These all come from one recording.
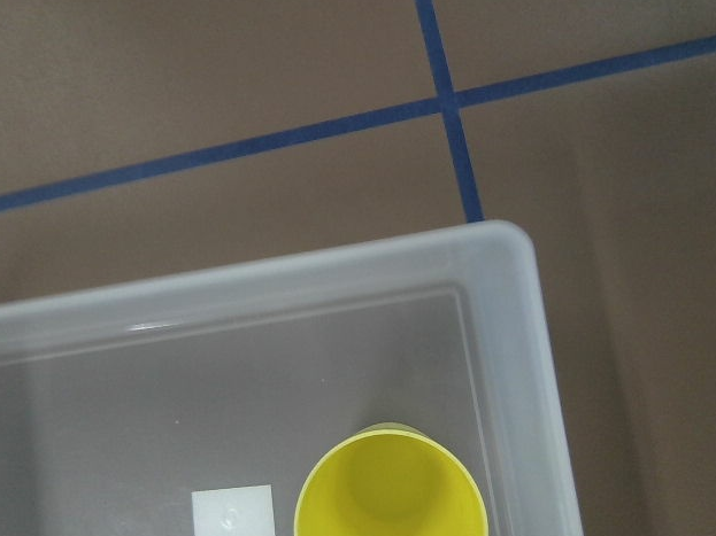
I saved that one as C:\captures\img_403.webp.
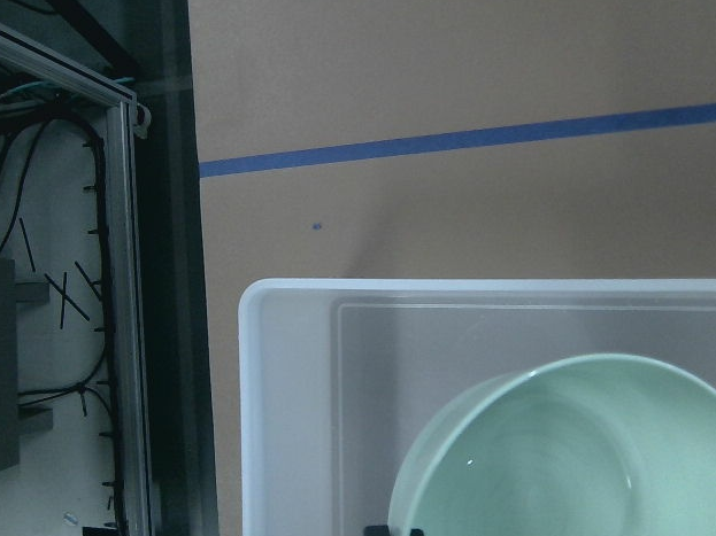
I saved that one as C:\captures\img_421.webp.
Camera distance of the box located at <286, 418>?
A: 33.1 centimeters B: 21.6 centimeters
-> A
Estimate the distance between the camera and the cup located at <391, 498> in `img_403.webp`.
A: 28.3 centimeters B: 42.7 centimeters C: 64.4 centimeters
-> A
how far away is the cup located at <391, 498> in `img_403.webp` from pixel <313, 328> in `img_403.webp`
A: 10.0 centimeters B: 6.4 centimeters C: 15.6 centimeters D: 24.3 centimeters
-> A
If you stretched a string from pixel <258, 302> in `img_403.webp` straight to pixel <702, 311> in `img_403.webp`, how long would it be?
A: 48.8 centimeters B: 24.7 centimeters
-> B
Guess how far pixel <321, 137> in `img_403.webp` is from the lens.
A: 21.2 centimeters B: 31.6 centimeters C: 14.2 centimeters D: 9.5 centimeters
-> B
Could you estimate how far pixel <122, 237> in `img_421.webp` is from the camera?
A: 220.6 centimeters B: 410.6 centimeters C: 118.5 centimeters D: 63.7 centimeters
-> C
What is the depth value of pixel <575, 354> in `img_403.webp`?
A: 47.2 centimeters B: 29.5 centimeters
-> B
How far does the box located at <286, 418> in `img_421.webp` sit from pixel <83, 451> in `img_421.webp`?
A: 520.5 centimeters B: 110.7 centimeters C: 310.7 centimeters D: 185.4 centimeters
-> B
